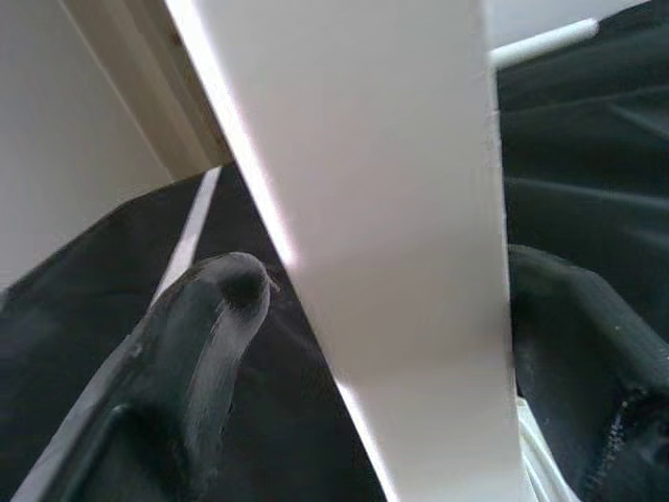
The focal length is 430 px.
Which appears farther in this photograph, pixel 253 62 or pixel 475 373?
pixel 475 373

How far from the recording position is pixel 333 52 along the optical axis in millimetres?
59

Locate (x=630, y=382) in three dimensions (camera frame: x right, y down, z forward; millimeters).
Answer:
(40, 18, 56)

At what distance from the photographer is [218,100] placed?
0.063 metres

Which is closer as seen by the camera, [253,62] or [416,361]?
[253,62]

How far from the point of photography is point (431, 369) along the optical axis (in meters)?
0.084

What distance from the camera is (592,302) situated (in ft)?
0.212

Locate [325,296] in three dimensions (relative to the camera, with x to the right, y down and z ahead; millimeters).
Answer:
(-2, 9, 76)

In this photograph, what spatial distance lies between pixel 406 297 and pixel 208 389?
3.6 cm

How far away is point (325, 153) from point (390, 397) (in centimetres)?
5.4

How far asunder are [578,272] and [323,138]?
4.8 centimetres

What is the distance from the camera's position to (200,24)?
0.189 ft

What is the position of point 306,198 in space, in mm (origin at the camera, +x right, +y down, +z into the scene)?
(-5, -8, 68)

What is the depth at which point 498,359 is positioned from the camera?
0.083 m

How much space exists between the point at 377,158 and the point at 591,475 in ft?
0.190

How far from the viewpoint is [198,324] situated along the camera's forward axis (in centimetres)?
6.8

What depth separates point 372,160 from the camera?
0.065 metres

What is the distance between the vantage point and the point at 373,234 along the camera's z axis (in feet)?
0.229

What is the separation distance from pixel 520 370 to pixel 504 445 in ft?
0.094
